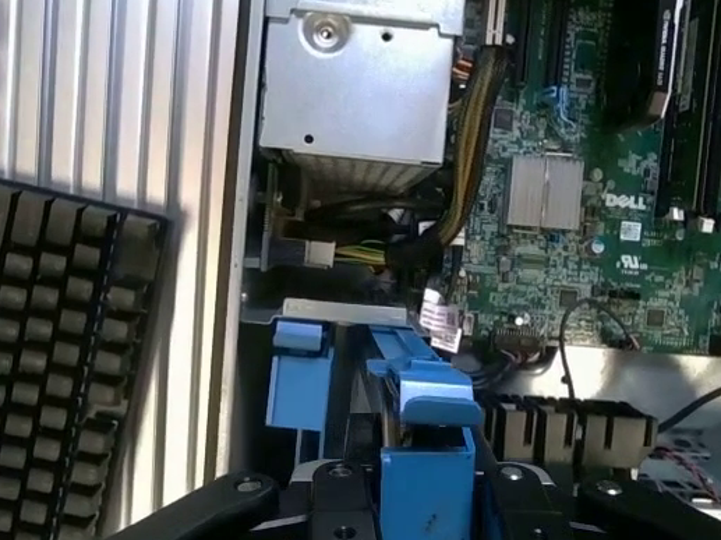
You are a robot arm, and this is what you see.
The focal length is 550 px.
Taking the surface at (419, 440) as the reference, the surface at (138, 415) is farther away by 231 millimetres.
From where the picture was taken, the surface at (200, 334) is about 356 millimetres away.
A straight line from the surface at (200, 334) to the surface at (98, 427) would be 79 millimetres long.
Relative to the camera, the surface at (636, 430) sits at a depth of 269 millimetres.
